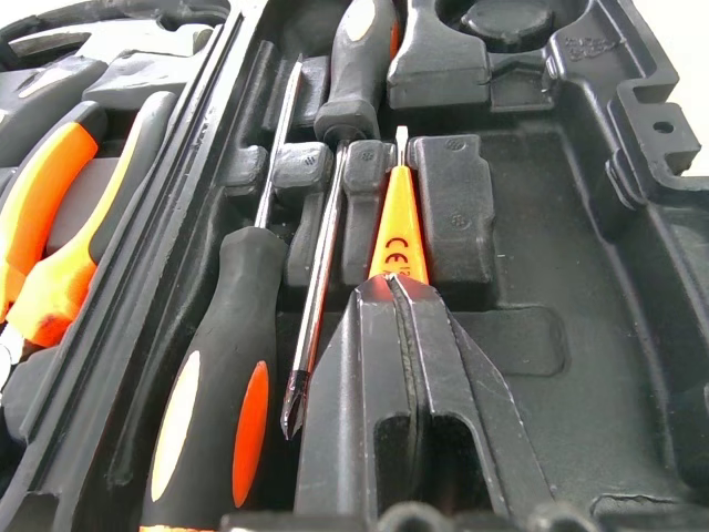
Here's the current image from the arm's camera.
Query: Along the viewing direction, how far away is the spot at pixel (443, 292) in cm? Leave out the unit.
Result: 11.0
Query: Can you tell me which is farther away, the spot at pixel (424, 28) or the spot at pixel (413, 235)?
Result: spot at pixel (424, 28)
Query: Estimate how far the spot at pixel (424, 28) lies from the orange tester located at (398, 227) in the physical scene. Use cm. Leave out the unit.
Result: 9.7
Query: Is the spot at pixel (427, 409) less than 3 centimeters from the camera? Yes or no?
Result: no
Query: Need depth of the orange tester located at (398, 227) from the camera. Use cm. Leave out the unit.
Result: 11.3
